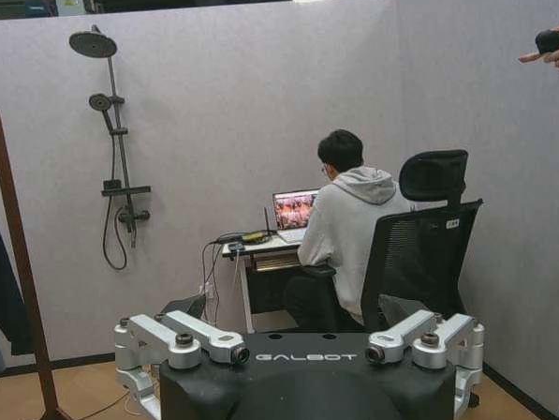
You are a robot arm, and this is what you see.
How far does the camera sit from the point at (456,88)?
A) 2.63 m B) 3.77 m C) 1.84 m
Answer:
C) 1.84 m
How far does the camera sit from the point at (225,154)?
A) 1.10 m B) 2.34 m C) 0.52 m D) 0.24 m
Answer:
B) 2.34 m
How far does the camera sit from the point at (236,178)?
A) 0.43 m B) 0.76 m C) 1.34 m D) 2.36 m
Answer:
D) 2.36 m
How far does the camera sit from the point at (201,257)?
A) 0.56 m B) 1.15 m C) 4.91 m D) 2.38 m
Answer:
D) 2.38 m
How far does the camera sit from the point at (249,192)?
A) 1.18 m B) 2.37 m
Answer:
B) 2.37 m
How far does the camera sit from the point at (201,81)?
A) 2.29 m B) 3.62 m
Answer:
A) 2.29 m
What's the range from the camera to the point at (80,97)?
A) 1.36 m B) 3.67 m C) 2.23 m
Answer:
C) 2.23 m
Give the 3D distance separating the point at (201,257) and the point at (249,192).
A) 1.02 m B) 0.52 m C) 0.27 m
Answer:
B) 0.52 m
